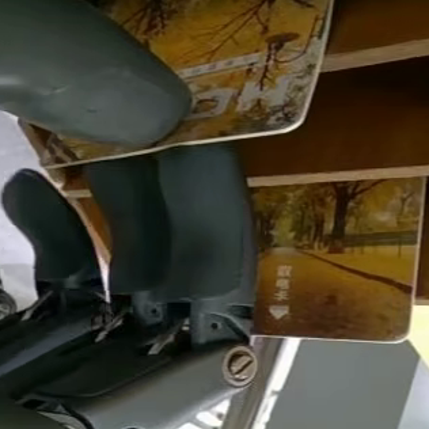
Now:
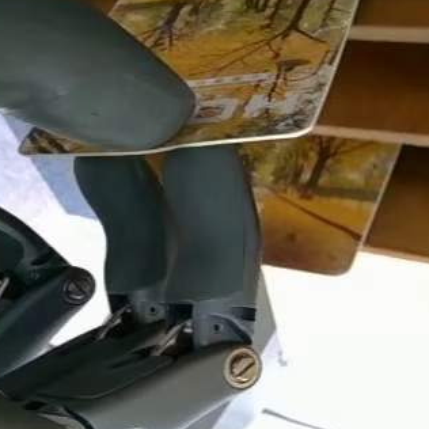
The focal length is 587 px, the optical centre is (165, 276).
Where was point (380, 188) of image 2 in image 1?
[417, 226]
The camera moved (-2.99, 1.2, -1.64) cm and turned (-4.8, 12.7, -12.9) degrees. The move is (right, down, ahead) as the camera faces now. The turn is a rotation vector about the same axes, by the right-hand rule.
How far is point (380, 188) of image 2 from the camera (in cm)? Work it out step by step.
Match in image 1: (417, 226)
Lens distortion: small
Corrected for the turn = (417, 226) rotated by (4.8, -12.7, 12.9) degrees = (286, 222)
Parallax in x = 286 - 380 = -94 px
Pixels from centre = 286 - 165 = 121 px
Depth = (focal length * move right - pixels from centre * move ahead) / parallax = (587 * (-2.99) - 121 * (-1.64)) / (-94) = (-1755.13 - (-198.44)) / (-94) = -1556.69 / (-94) = 16.6 cm
